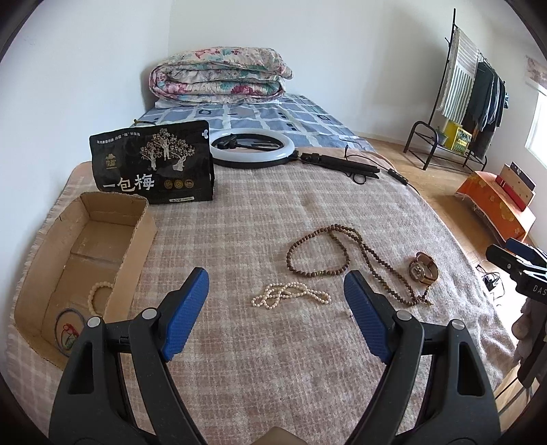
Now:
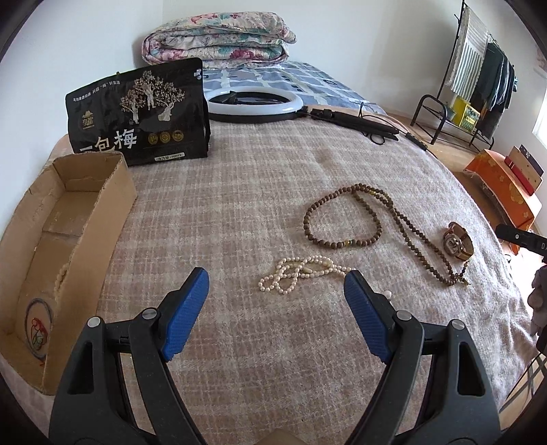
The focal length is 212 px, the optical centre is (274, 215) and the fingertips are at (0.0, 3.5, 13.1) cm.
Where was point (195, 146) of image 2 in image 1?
[203, 192]
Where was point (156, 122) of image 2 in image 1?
[171, 171]
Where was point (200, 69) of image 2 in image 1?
[206, 128]
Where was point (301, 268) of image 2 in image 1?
[282, 291]
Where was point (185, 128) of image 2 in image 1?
[195, 178]
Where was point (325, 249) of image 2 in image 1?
[302, 277]
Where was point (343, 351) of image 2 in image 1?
[312, 351]
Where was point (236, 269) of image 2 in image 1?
[235, 291]
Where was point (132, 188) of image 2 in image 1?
[153, 225]
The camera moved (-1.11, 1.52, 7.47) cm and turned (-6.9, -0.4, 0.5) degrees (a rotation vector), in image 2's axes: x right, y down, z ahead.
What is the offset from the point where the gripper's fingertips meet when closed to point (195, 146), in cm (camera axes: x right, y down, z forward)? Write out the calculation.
Match in image 1: (203, 192)
Lens distortion: too large to triangulate
Estimated depth ≈ 27.0 cm
Right of the camera ≈ -11.0 cm
Down from the camera ≈ -9.7 cm
Offset = (right, down, depth) - fingertips = (-11.0, -9.7, 27.0) - (0.0, 3.5, 13.1) = (-11.0, -13.2, 13.9) cm
If I closed now, would that point be between the fingertips? no
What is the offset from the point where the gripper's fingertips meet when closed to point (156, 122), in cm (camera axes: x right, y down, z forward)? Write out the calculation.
Match in image 1: (171, 171)
Lens distortion: too large to triangulate
Estimated depth ≈ 23.2 cm
Right of the camera ≈ -15.8 cm
Down from the camera ≈ -12.5 cm
Offset = (right, down, depth) - fingertips = (-15.8, -12.5, 23.2) - (0.0, 3.5, 13.1) = (-15.8, -16.0, 10.1) cm
If I closed now, would that point be between the fingertips? no
